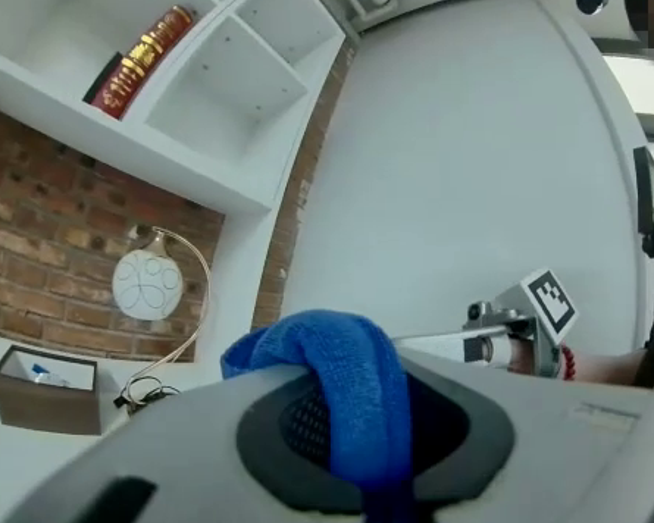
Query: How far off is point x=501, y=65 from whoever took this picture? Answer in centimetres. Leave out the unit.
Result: 46.4
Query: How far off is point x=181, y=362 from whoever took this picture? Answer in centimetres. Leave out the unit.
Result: 56.3
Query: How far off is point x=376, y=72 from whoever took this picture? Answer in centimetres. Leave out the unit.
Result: 85.1
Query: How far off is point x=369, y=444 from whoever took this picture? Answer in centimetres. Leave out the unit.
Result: 6.9
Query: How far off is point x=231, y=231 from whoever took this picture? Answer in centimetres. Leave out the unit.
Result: 56.8
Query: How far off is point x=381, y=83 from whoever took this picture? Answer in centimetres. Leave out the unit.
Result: 81.3
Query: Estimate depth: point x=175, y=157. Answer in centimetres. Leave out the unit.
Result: 30.3
